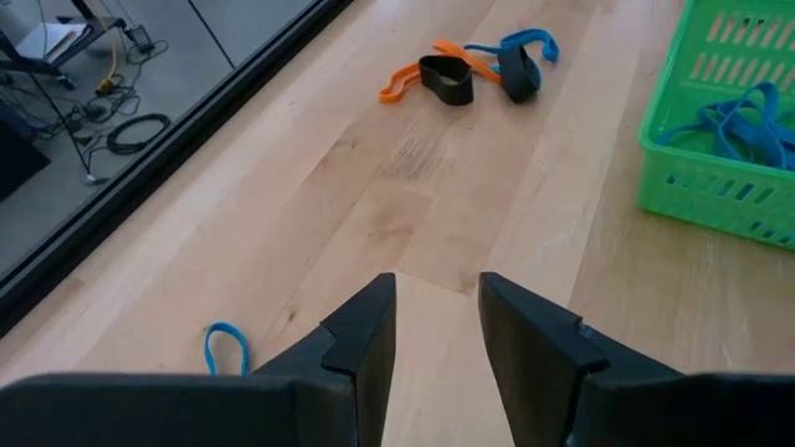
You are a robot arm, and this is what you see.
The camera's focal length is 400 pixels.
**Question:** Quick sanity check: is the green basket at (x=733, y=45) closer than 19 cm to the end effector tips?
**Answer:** No

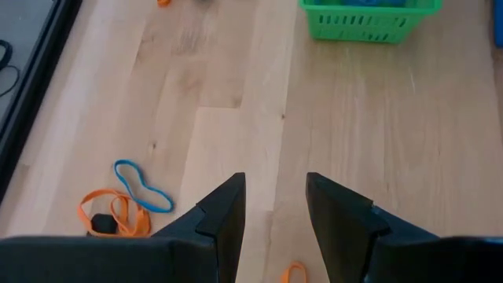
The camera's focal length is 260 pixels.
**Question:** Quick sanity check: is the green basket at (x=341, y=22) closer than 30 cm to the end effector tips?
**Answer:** Yes

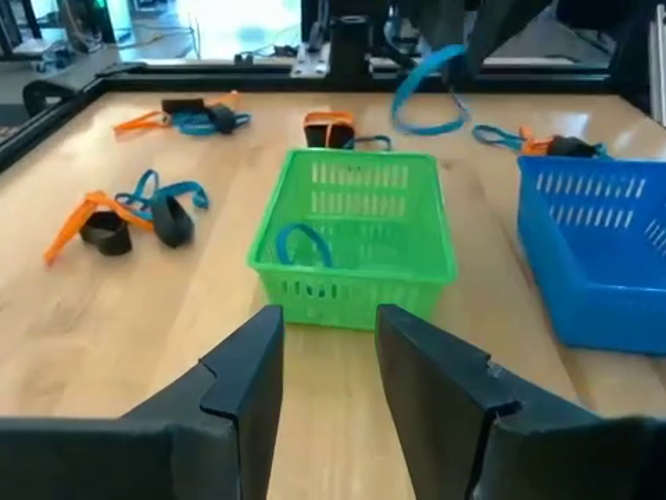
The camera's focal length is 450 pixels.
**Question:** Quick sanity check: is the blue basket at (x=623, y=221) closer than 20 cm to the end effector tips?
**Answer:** No

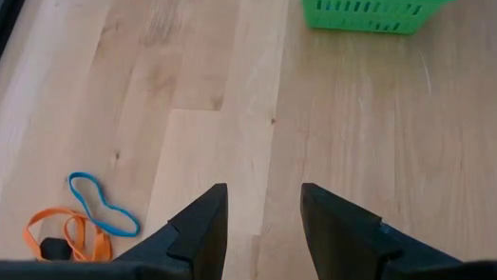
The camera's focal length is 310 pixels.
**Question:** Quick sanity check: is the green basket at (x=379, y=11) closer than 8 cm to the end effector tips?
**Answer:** No

